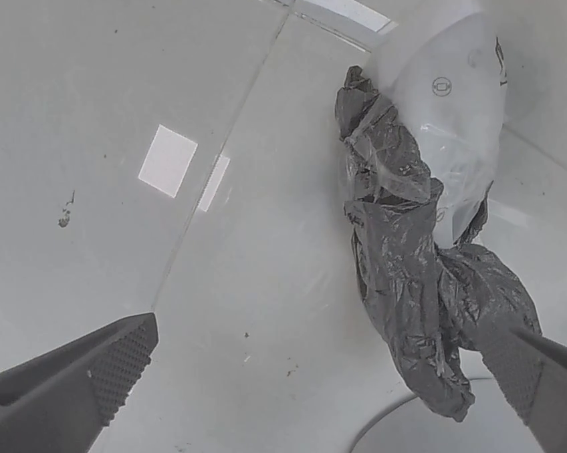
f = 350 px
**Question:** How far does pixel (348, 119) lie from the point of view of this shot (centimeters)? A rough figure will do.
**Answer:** 16

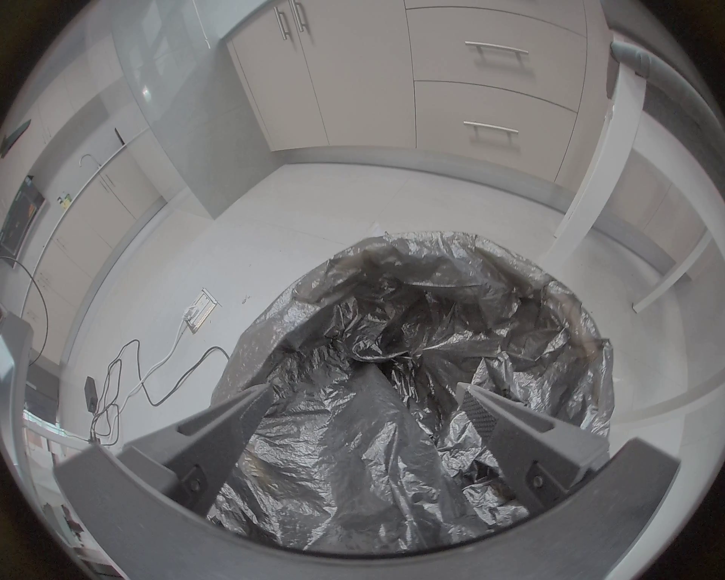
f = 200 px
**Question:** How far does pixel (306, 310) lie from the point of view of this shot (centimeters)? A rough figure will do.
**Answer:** 12

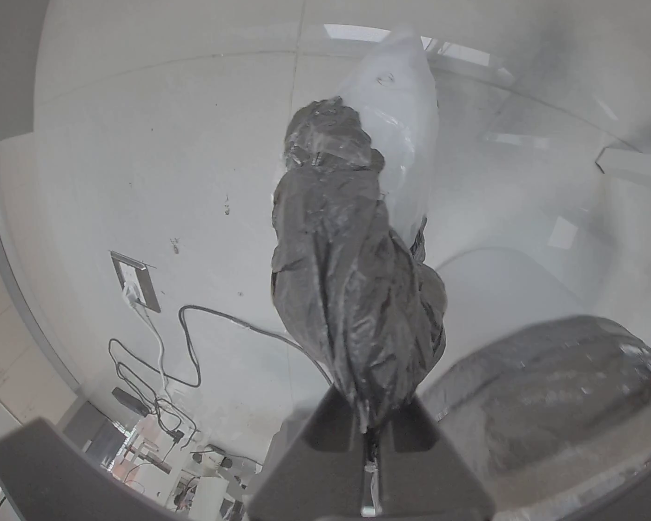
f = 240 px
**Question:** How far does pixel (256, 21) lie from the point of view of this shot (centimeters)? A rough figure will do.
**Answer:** 18

